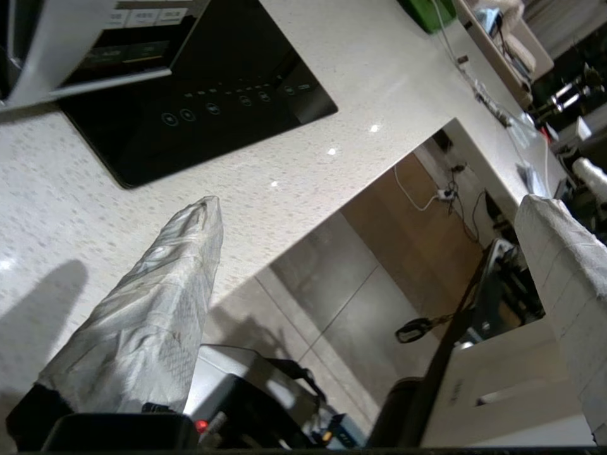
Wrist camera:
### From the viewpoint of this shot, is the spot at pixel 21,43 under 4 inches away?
No.

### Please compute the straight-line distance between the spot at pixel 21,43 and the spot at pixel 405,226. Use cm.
182 centimeters.

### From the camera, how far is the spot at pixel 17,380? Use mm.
212 millimeters.

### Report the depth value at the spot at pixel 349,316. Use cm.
147 centimeters.

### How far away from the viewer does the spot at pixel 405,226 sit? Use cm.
192 centimeters.

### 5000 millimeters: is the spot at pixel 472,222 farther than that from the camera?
No.

